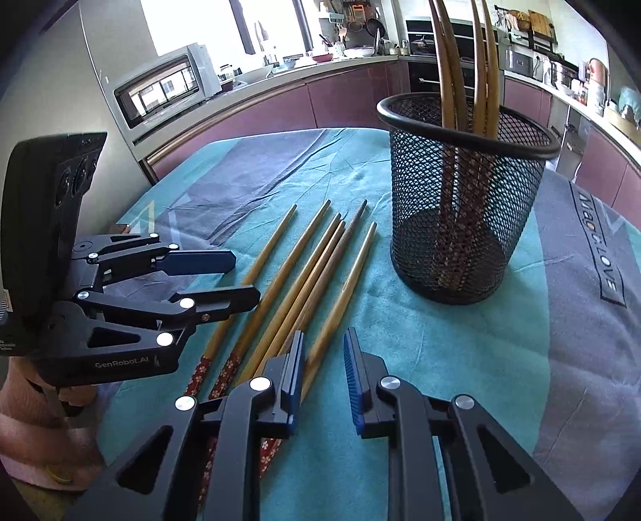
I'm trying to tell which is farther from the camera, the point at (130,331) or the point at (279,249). point at (279,249)
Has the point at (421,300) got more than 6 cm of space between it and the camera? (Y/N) Y.
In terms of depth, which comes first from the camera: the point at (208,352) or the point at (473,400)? point at (473,400)
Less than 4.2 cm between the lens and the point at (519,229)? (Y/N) N.
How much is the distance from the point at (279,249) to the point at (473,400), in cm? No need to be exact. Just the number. 16
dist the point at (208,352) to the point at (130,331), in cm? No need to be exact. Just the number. 6
